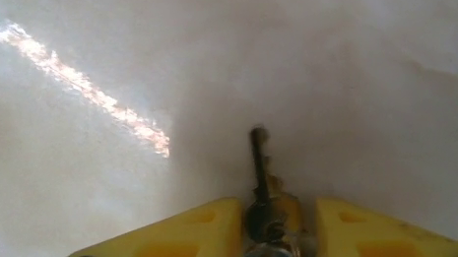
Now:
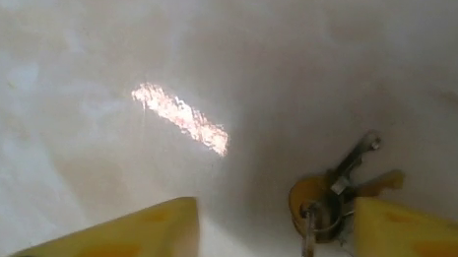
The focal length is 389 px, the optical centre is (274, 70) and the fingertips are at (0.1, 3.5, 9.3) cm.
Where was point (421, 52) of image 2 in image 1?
[395, 16]
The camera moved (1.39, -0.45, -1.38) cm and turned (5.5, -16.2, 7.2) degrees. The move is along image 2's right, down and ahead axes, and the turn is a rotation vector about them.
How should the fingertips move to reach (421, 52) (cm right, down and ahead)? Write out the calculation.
Same point in image 1: (395, 16)
Lens distortion: small
With the camera's turn undone = (395, 16) rotated by (-5.5, 16.2, -7.2) degrees = (522, 25)
Shift in x = 522 - 421 = 101 px
Pixels from centre = 522 - 274 = 248 px
Depth = (focal length * move right - pixels from centre * move ahead) / shift = (389 * 1.39 - 248 * (-1.38)) / 101 = (540.71 - (-342.24)) / 101 = 882.95 / 101 = 8.7 cm
Right of the camera = (x - centre x) * depth / focal length = (421 - 274) * 8.7 / 389 = 3.3 cm
Down from the camera = (y - centre y) * depth / focal length = (52 - 70) * 8.7 / 389 = -0.4 cm
From the fingertips = (right, down, depth) - fingertips = (3.3, -0.4, 8.7) - (0.1, 3.5, 9.3) = (3.2, -3.9, -0.6) cm
If I closed now, would that point be between the fingertips? no
